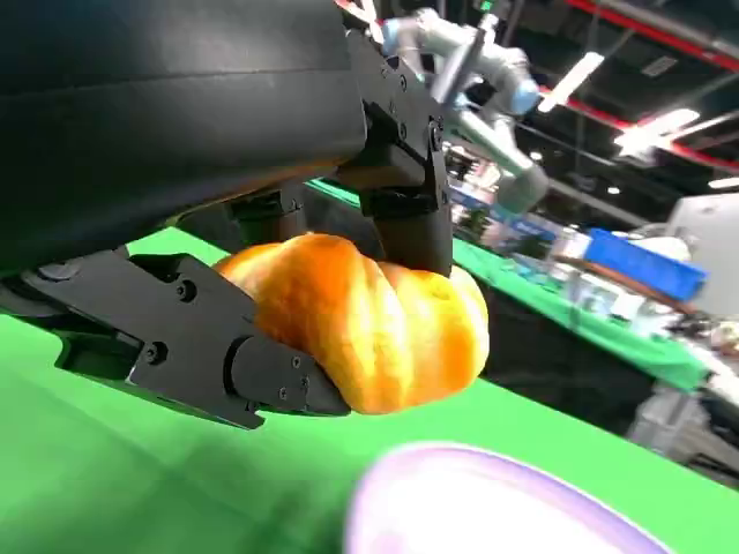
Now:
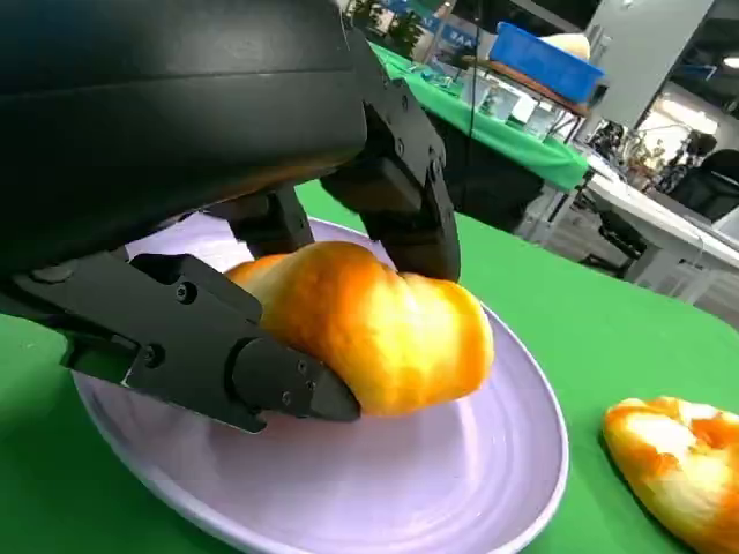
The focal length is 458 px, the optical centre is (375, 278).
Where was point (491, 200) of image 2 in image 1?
[598, 398]
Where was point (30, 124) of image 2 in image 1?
on the gripper
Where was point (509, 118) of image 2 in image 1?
[612, 315]
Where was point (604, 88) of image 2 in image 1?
[702, 284]
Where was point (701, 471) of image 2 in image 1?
out of view
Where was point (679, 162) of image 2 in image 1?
out of view
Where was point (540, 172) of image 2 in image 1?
[651, 371]
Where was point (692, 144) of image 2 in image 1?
out of view
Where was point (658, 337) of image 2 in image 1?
out of view
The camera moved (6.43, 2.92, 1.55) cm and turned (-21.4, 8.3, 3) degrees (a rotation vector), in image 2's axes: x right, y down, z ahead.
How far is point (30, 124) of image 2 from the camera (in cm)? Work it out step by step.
In image 1: it moves with the camera, so can't triangulate
Depth by eye ~ 5.0 cm
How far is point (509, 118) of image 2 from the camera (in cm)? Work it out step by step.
In image 1: (612, 315)
Lens distortion: small
With the camera's turn undone = (612, 315) rotated by (21.4, -8.3, -3) degrees = (538, 132)
Shift in x = 538 - 509 = 29 px
Pixels from centre = 538 - 375 = 163 px
Depth = (focal length * move right - pixels from centre * move ahead) / shift = (458 * 6.43 - 163 * 1.55) / 29 = (2944.94 - 252.65) / 29 = 2692.29 / 29 = 92.8 cm
